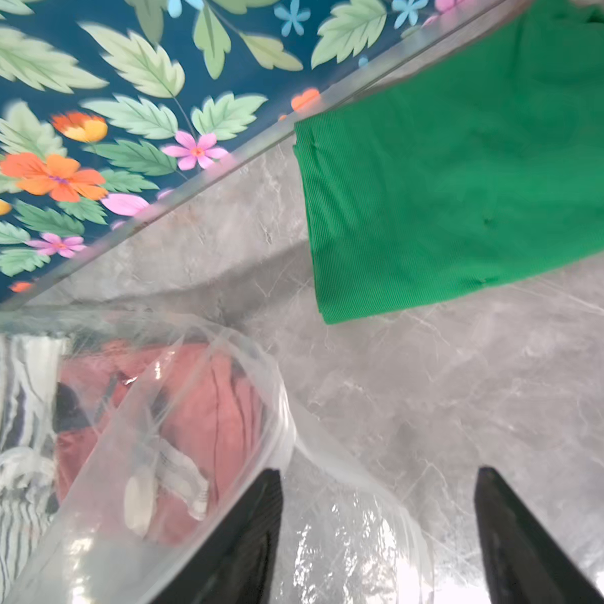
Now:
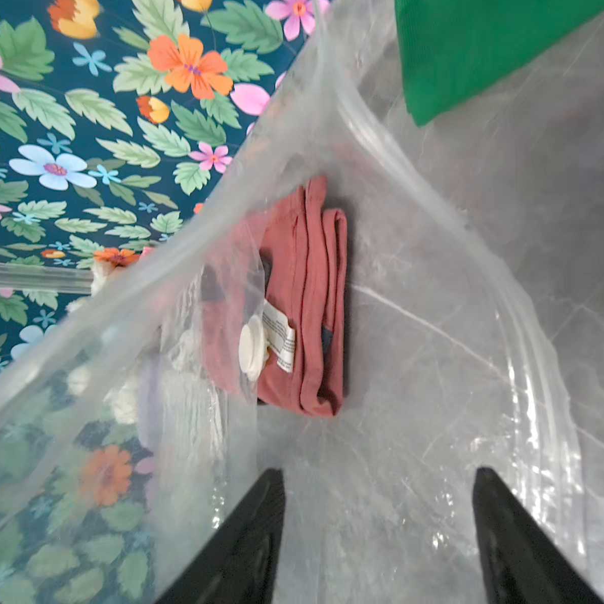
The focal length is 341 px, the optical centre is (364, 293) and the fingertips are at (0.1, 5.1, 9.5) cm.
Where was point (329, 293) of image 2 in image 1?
[245, 449]
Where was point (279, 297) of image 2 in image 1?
[183, 440]
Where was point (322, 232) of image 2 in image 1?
[235, 395]
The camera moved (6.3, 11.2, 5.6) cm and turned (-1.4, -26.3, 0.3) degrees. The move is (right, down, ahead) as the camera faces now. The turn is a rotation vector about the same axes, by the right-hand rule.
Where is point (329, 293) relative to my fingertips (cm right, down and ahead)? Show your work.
Same point in image 1: (245, 449)
Lens distortion: small, but non-square pixels can throw off triangulation
Depth ≈ 26.3 cm
Right of the camera = (x - centre x) * depth / focal length = (329 - 364) * 26.3 / 341 = -2.7 cm
Down from the camera = (y - centre y) * depth / focal length = (293 - 293) * 26.3 / 341 = 0.0 cm
Offset = (right, down, depth) - fingertips = (-2.7, 0.0, 26.3) - (0.1, 5.1, 9.5) = (-2.8, -5.1, 16.8) cm
Between the fingers? no
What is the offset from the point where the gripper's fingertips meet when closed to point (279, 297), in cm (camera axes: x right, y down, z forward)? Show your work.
Same point in image 1: (183, 440)
Lens distortion: small, but non-square pixels can throw off triangulation
Depth ≈ 31.5 cm
Right of the camera = (x - centre x) * depth / focal length = (279 - 364) * 31.5 / 341 = -7.9 cm
Down from the camera = (y - centre y) * depth / focal length = (297 - 293) * 31.5 / 341 = 0.4 cm
Offset = (right, down, depth) - fingertips = (-7.9, 0.4, 31.5) - (0.1, 5.1, 9.5) = (-8.0, -4.7, 22.0) cm
Between the fingers? no
